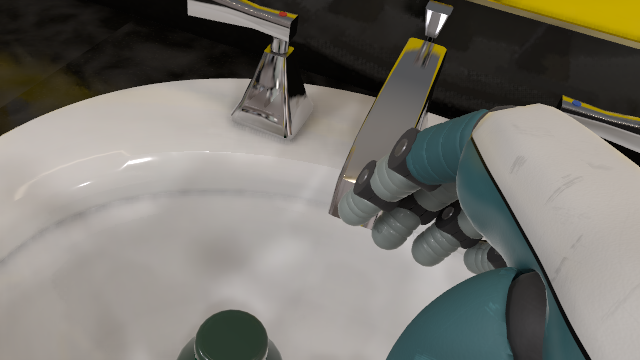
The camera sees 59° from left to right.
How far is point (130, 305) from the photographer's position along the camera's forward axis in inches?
17.02

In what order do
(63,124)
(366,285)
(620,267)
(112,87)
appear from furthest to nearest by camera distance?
(112,87), (366,285), (63,124), (620,267)

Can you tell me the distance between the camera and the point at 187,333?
44.7 cm

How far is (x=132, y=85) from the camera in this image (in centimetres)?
50.2

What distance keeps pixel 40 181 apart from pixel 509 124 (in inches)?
13.35

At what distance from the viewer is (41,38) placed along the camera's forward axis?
21.15 inches

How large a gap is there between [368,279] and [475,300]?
36.1 cm

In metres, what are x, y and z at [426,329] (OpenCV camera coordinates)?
(0.019, 0.027, 0.102)

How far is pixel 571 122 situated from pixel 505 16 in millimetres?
373

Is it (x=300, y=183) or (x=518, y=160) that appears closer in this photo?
(x=518, y=160)

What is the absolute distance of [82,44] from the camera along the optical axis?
53.9 centimetres

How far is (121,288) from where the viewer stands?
0.427 meters

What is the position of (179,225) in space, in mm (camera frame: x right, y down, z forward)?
(-108, 35, 437)

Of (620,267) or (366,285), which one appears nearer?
(620,267)

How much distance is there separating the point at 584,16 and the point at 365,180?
0.333m

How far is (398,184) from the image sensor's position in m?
0.188

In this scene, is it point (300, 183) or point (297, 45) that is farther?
point (297, 45)

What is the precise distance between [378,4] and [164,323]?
0.320m

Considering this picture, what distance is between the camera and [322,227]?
44.6cm

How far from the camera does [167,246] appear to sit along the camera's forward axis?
43.9 centimetres

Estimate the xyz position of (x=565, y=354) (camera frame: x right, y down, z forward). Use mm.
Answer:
(35, 25, 80)

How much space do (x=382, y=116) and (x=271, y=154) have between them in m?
0.129

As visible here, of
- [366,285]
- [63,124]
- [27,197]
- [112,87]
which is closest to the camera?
[27,197]
